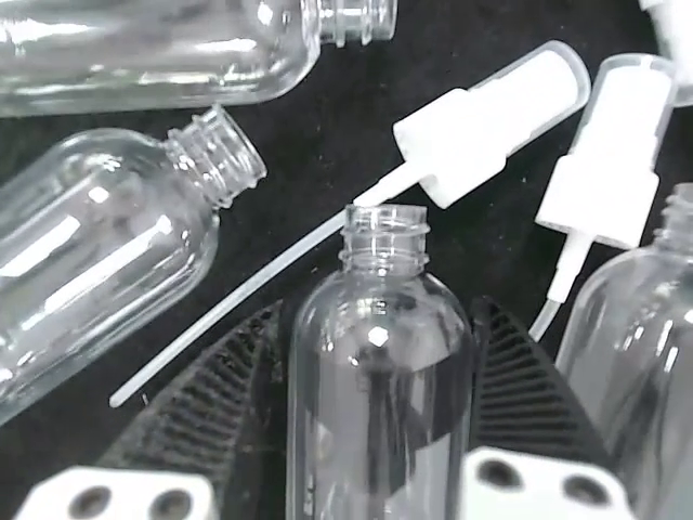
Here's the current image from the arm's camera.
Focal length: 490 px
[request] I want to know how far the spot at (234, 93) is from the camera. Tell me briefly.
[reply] Looks like 13.2cm.
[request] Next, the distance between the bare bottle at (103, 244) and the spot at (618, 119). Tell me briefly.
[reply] The distance is about 13.0cm.
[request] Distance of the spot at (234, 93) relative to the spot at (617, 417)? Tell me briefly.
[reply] approx 12.4cm
